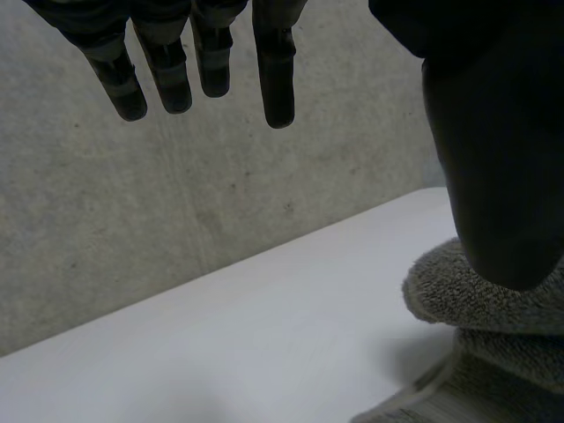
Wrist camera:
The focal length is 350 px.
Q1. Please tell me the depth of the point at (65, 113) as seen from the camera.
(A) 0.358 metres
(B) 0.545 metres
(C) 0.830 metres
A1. B

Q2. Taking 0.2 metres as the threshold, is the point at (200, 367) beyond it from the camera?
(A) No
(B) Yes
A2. B

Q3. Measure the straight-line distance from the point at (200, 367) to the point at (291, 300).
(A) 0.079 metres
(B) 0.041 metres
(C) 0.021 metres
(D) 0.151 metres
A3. D

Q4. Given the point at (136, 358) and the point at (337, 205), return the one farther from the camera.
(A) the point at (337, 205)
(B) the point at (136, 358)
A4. A

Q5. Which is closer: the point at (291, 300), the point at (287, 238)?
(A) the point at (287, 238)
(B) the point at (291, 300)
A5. B

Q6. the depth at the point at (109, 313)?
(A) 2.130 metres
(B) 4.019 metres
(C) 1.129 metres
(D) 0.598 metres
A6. D

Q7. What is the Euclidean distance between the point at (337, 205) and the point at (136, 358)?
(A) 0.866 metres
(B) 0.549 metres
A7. B

